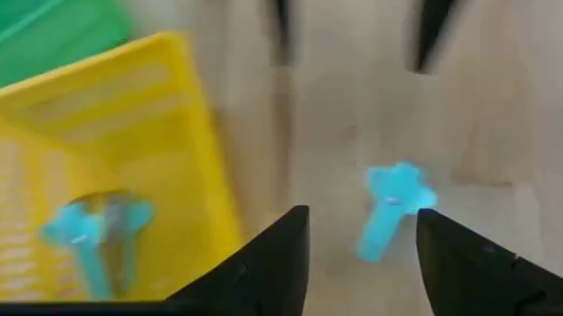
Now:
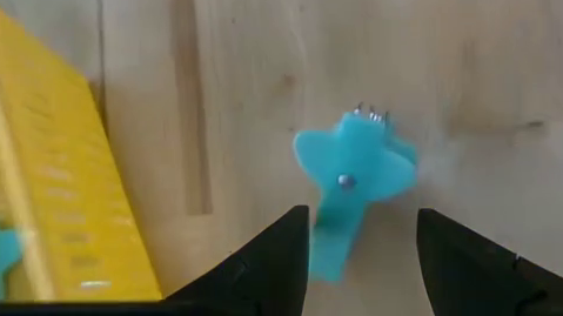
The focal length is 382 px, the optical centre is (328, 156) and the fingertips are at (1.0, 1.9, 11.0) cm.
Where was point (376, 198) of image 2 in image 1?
[410, 213]
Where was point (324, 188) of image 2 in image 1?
[379, 203]
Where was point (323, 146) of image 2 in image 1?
[388, 178]
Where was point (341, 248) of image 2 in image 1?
[387, 240]
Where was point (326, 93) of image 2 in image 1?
[376, 143]
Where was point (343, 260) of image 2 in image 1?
[384, 249]
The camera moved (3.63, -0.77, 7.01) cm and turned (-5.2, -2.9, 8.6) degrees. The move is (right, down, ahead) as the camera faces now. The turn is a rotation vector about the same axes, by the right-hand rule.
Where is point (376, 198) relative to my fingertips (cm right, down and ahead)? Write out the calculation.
Match in image 1: (410, 213)
Lens distortion: small
With the camera's turn undone = (410, 213) rotated by (5.2, 2.9, -8.6) degrees = (435, 164)
Parallax in x = 435 - 376 = 59 px
Pixels from centre = 435 - 328 = 107 px
Depth = (focal length * move right - pixels from centre * move ahead) / parallax = (382 * 3.63 - 107 * 7.01) / 59 = (1386.66 - 750.07) / 59 = 636.59 / 59 = 10.8 cm
Right of the camera = (x - centre x) * depth / focal length = (376 - 328) * 10.8 / 382 = 1.4 cm
Down from the camera = (y - centre y) * depth / focal length = (198 - 156) * 10.8 / 382 = 1.2 cm
Offset = (right, down, depth) - fingertips = (1.4, 1.2, 10.8) - (1.0, 1.9, 11.0) = (0.4, -0.7, -0.2) cm
Would closing now pinch that exact spot? yes
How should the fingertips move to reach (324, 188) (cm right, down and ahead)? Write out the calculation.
Match in image 1: (379, 203)
Lens distortion: small
With the camera's turn undone = (379, 203) rotated by (5.2, 2.9, -8.6) degrees = (402, 159)
Parallax in x = 402 - 324 = 78 px
Pixels from centre = 402 - 328 = 74 px
Depth = (focal length * move right - pixels from centre * move ahead) / parallax = (382 * 3.63 - 74 * 7.01) / 78 = (1386.66 - 518.74) / 78 = 867.92 / 78 = 11.1 cm
Right of the camera = (x - centre x) * depth / focal length = (324 - 328) * 11.1 / 382 = -0.1 cm
Down from the camera = (y - centre y) * depth / focal length = (188 - 156) * 11.1 / 382 = 0.9 cm
Offset = (right, down, depth) - fingertips = (-0.1, 0.9, 11.1) - (1.0, 1.9, 11.0) = (-1.1, -1.0, 0.1) cm
Would closing now pinch that exact spot? maybe
